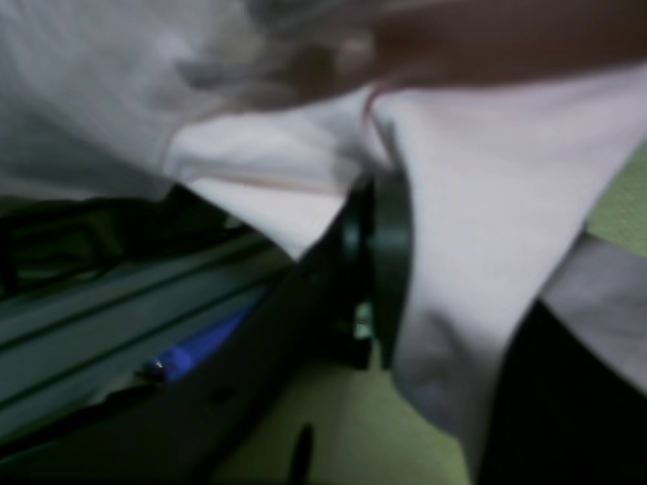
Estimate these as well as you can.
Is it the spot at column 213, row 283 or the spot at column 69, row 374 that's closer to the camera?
the spot at column 69, row 374

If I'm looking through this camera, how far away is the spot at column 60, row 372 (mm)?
305 mm

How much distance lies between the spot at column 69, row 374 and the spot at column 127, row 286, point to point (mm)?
60 mm

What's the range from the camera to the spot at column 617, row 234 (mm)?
696 mm

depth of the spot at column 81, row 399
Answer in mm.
312 mm

